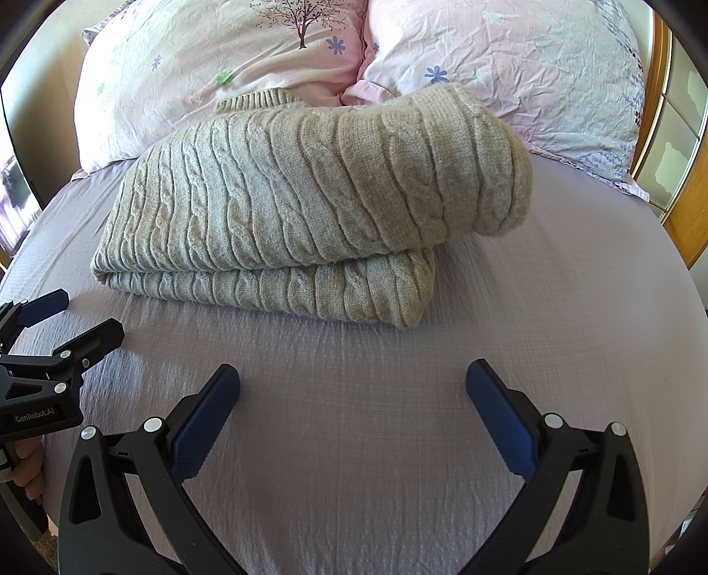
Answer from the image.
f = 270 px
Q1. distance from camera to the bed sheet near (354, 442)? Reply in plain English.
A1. About 96 millimeters from the camera.

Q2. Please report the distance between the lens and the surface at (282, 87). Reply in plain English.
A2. 226 millimeters.

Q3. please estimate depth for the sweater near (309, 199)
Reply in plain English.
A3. 94 millimeters or so.

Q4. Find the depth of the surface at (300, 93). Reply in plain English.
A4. The surface at (300, 93) sits about 236 millimeters away.

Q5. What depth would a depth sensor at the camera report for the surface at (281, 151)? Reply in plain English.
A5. Roughly 88 millimeters from the viewpoint.

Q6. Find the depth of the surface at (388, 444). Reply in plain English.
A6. The camera is 95 millimeters from the surface at (388, 444).

